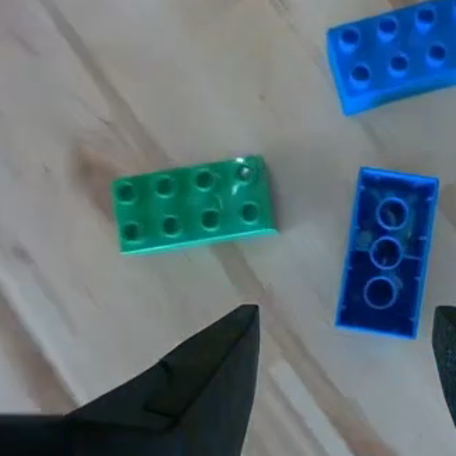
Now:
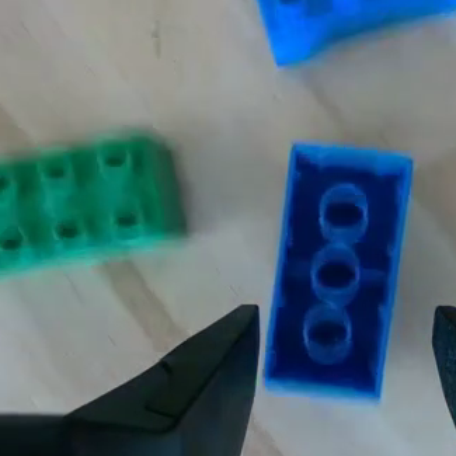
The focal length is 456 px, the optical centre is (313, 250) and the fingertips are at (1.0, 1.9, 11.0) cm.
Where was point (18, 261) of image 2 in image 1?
[174, 239]
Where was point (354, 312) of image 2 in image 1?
[398, 279]
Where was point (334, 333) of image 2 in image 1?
[385, 294]
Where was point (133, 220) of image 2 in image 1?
[254, 216]
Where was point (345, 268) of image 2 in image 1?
[393, 250]
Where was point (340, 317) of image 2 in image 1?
[389, 282]
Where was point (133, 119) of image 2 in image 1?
[244, 148]
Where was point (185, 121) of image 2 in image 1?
[279, 151]
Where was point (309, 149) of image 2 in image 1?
[370, 170]
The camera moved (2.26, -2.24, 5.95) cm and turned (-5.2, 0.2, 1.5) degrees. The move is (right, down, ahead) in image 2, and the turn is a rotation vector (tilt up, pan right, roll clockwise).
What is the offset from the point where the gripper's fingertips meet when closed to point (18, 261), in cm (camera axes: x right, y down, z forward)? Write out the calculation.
Match in image 1: (174, 239)
Lens distortion: small
With the camera's turn undone = (174, 239) rotated by (5.2, -0.2, -1.5) degrees = (171, 201)
Parallax in x = 171 - 18 = 153 px
Pixels from centre = 171 - 313 = -142 px
Depth = (focal length * move right - pixels from centre * move ahead) / parallax = (456 * 2.26 - (-142) * 5.95) / 153 = (1030.56 - (-844.9)) / 153 = 1875.46 / 153 = 12.3 cm
Right of the camera = (x - centre x) * depth / focal length = (18 - 313) * 12.3 / 456 = -8.0 cm
Down from the camera = (y - centre y) * depth / focal length = (261 - 250) * 12.3 / 456 = 0.3 cm
Offset = (right, down, depth) - fingertips = (-8.0, 0.3, 12.3) - (1.0, 1.9, 11.0) = (-9.0, -1.6, 1.3) cm
Would closing now pinch that exact spot? no
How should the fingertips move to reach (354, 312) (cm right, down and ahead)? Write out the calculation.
Match in image 1: (398, 279)
Lens distortion: small
With the camera's turn undone = (398, 279) rotated by (5.2, -0.2, -1.5) degrees = (396, 235)
Parallax in y = 235 - 312 = -77 px
Pixels from centre = 235 - 250 = -15 px
Depth = (focal length * move down - pixels from centre * move ahead) / parallax = (456 * (-2.24) - (-15) * 5.95) / (-77) = (-1021.44 - (-89.25)) / (-77) = -932.19 / (-77) = 12.1 cm
Right of the camera = (x - centre x) * depth / focal length = (354 - 313) * 12.1 / 456 = 1.1 cm
Down from the camera = (y - centre y) * depth / focal length = (312 - 250) * 12.1 / 456 = 1.6 cm
Offset = (right, down, depth) - fingertips = (1.1, 1.6, 12.1) - (1.0, 1.9, 11.0) = (0.1, -0.3, 1.1) cm
Would closing now pinch that exact spot? maybe
